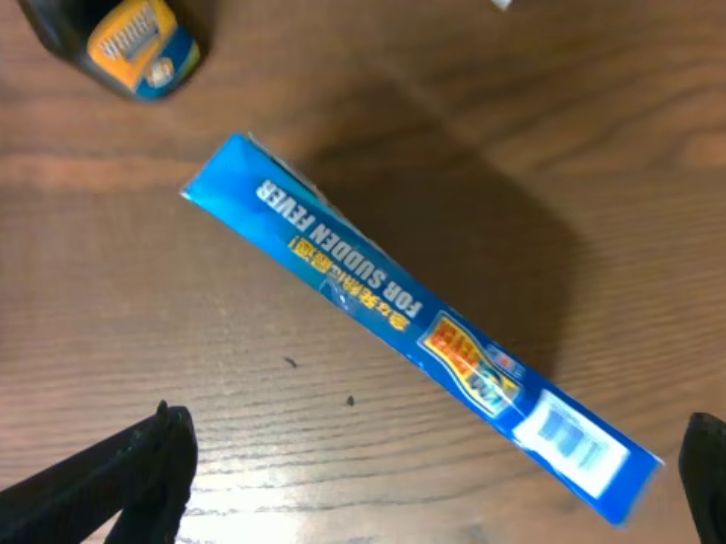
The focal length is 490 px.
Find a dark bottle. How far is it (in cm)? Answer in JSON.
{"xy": [120, 38], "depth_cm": 18.5}
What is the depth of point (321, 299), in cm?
24.5
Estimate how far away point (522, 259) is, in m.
0.255
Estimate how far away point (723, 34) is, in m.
0.266
